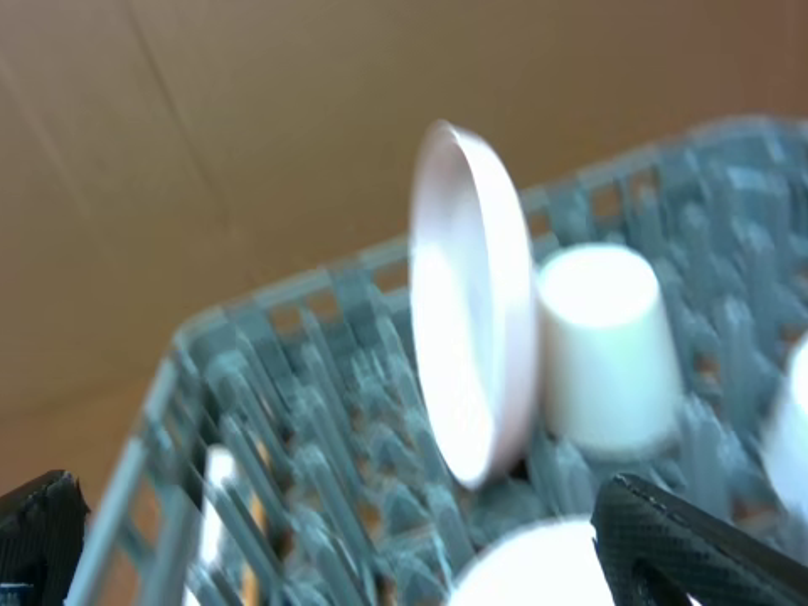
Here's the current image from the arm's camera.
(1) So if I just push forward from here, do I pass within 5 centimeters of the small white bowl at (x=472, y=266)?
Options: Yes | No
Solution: No
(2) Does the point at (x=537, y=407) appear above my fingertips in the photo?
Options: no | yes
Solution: yes
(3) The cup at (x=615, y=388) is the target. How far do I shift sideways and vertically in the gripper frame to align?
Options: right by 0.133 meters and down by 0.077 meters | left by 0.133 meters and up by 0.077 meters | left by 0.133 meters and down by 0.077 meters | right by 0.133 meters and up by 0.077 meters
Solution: right by 0.133 meters and down by 0.077 meters
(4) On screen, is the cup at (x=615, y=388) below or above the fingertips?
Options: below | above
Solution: above
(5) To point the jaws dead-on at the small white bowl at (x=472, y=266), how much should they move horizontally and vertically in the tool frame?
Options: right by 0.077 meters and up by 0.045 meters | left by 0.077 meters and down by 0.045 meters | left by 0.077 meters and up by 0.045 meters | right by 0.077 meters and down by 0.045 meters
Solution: right by 0.077 meters and down by 0.045 meters
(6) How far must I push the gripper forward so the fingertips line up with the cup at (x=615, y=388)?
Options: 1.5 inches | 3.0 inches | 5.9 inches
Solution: 5.9 inches
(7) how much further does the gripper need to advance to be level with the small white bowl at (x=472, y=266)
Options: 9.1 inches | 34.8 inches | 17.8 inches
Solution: 9.1 inches
